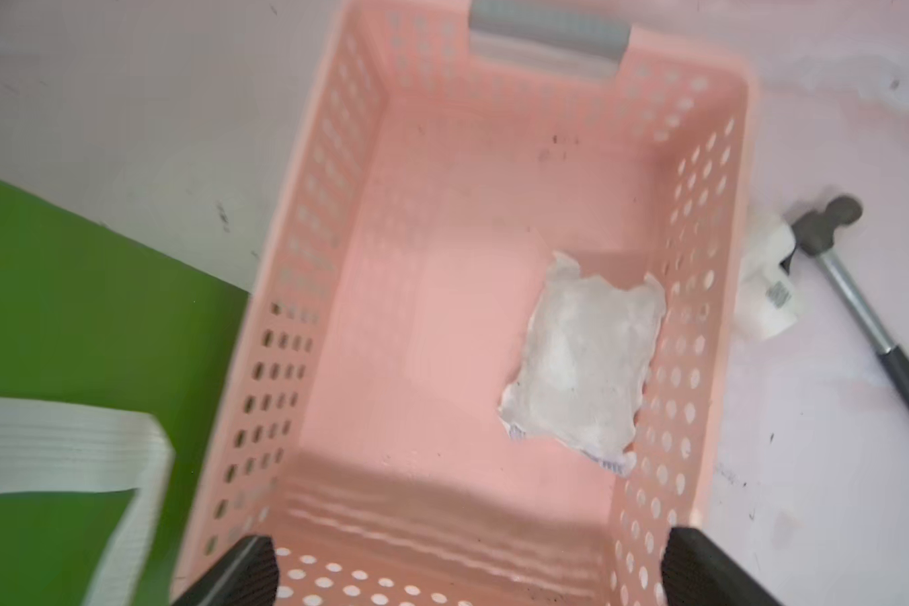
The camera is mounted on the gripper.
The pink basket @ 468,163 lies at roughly 11.8 inches from the camera.
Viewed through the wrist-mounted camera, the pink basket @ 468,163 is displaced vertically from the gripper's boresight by 1.1 inches up.
